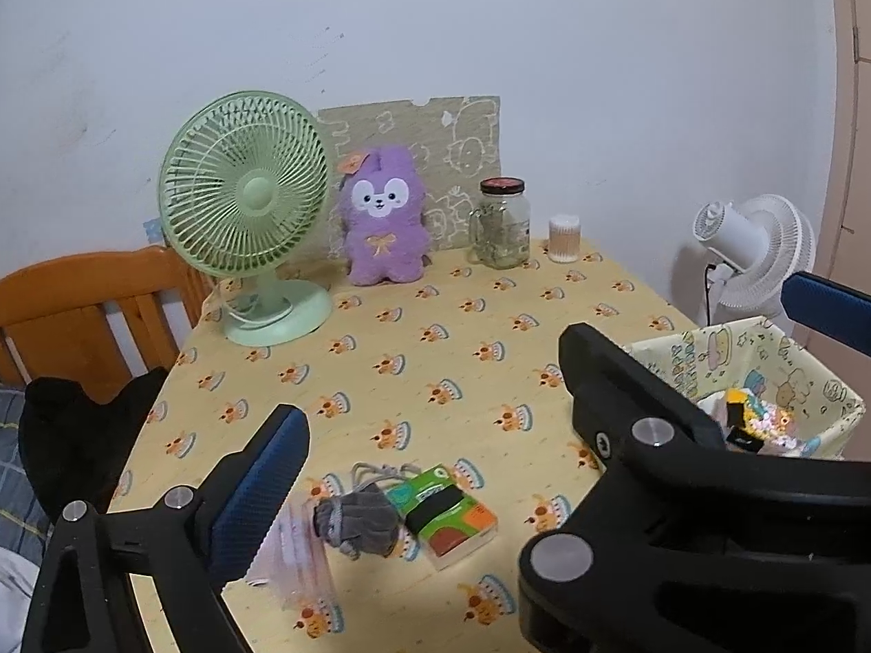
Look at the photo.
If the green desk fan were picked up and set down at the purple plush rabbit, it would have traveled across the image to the right.
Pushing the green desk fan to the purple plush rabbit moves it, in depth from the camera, farther
